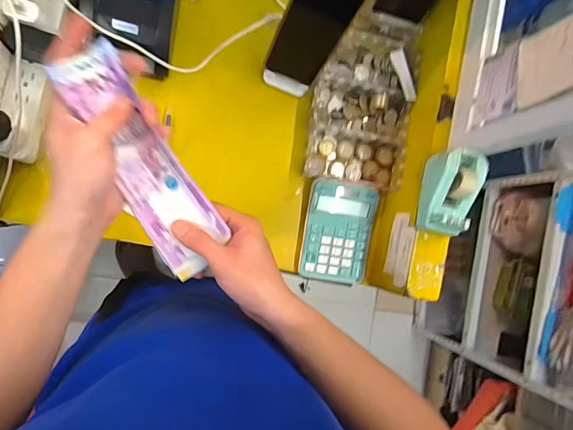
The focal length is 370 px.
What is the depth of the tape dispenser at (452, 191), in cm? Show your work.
Edge pixels: (461, 148), (441, 234)
True span ≈ 11.0 cm
Apparent span = sqrt((461 - 441)^2 + (234 - 148)^2) = 88 px
Distance = focal length * true span / apparent span = 370 * 11.0 / 88 = 46.2 cm
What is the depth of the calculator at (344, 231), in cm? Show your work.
Edge pixels: (347, 181), (328, 281)
True span ≈ 15.0 cm
Apparent span = sqrt((347 - 328)^2 + (281 - 181)^2) = 102 px
Distance = focal length * true span / apparent span = 370 * 15.0 / 102 = 54.4 cm
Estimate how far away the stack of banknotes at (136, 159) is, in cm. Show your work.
Edge pixels: (71, 56), (205, 270)
True span ≈ 22.9 cm
Apparent span = sqrt((205 - 71)^2 + (270 - 56)^2) = 252 px
Distance = focal length * true span / apparent span = 370 * 22.9 / 252 = 33.6 cm
